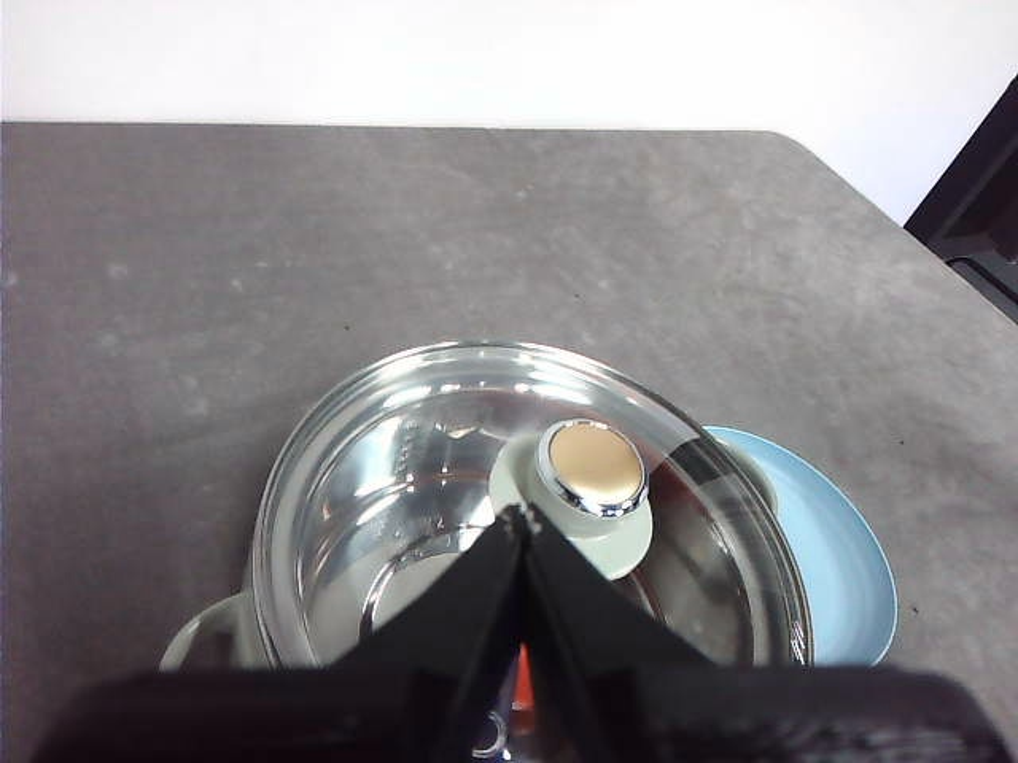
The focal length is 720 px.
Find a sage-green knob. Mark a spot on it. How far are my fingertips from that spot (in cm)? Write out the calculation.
Where the fingertips would meet: at (520, 528), depth ≈ 13.3 cm
Sage-green knob: at (592, 476), depth ≈ 27.0 cm
Forward = object depth - fingertip depth = 27.0 - 13.3 = 13.7 cm
Right of the fingertips ≈ 2.7 cm
Down from the fingertips ≈ 0.8 cm
Total distance = √(forward² + right² + down²) = √(13.7² + 2.7² + 0.8²) = 14.0 cm
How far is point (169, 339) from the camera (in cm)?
50.5
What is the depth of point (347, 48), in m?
0.701
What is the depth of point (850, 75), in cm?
109.4
